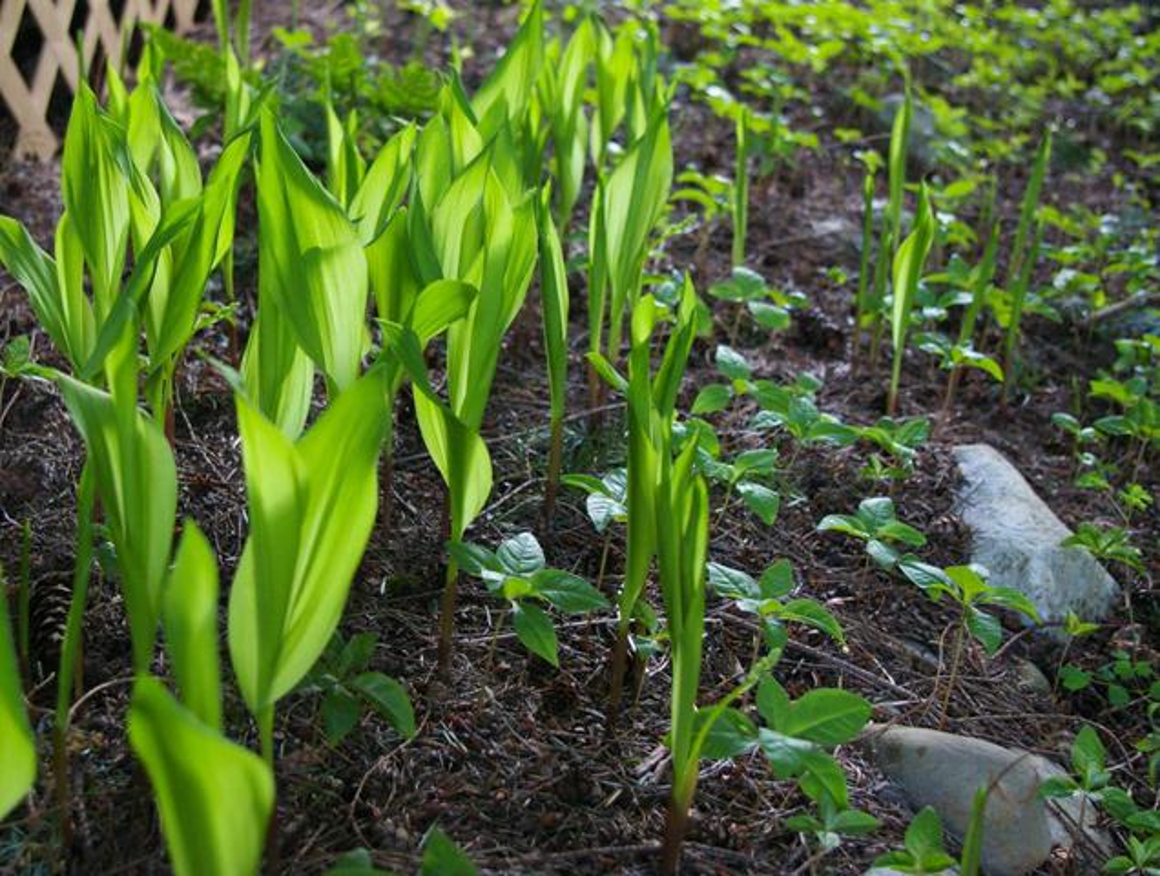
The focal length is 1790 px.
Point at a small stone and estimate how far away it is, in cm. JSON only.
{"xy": [1027, 541], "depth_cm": 92.3}
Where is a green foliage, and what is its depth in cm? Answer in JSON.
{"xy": [300, 541], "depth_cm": 57.9}
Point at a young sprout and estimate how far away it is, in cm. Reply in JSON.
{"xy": [644, 453], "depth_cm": 65.2}
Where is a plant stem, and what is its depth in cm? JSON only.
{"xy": [72, 656], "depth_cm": 60.2}
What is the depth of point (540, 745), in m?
0.709
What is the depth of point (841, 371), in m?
1.088
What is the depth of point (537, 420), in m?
0.947
